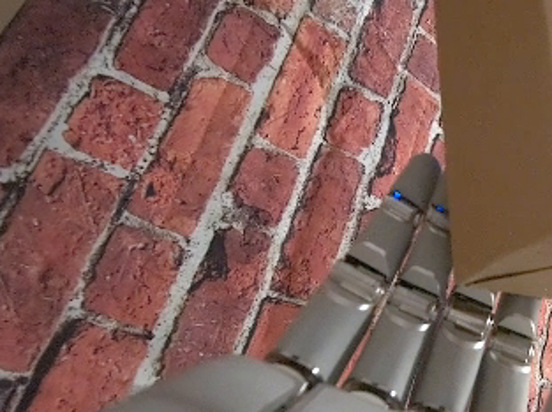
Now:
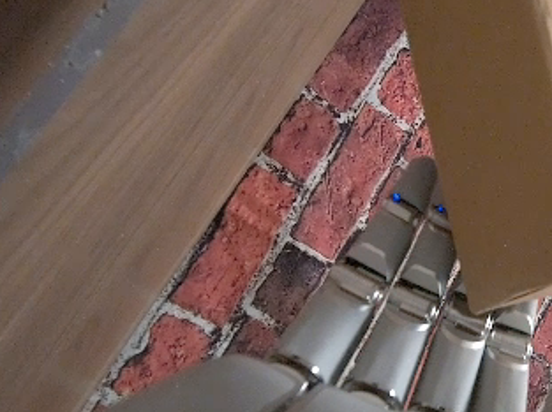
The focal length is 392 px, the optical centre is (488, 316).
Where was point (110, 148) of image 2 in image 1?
out of view
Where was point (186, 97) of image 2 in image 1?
out of view
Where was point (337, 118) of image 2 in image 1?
out of view
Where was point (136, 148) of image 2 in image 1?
out of view
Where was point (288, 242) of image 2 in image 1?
out of view
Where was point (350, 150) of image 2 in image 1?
[30, 216]
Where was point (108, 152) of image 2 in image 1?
out of view
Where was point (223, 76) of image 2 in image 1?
out of view
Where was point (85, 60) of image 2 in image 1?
out of view
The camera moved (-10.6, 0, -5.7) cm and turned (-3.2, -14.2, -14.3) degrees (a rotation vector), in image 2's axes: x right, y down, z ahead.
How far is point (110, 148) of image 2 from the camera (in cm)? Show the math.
In image 1: out of view, so can't triangulate
Depth by eye ≈ 24.9 cm
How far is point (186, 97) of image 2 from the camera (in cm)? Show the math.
In image 1: out of view, so can't triangulate
Depth by eye ≈ 28.7 cm
